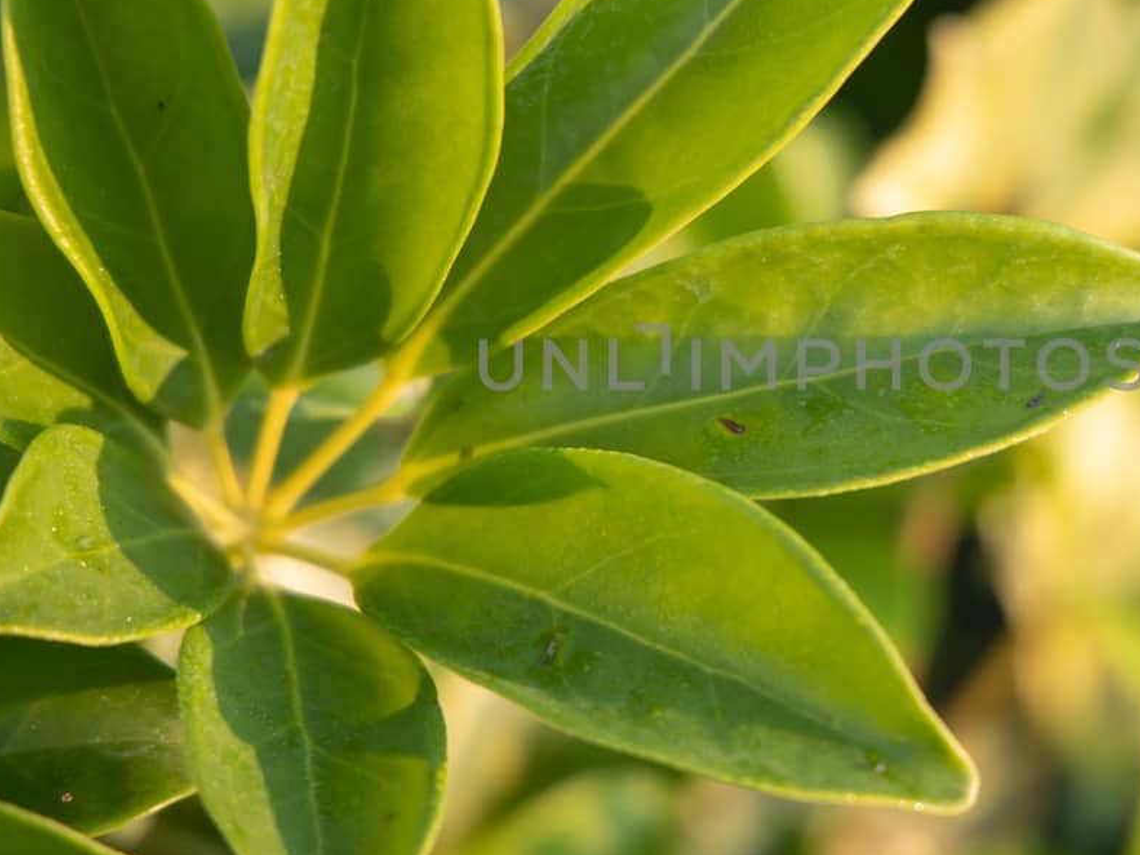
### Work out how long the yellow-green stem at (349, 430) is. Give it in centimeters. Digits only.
2.9

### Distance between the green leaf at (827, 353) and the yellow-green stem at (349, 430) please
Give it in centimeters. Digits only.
6.2

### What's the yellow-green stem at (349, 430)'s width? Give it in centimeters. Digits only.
0.3

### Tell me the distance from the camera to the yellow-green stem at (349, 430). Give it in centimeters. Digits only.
31.6

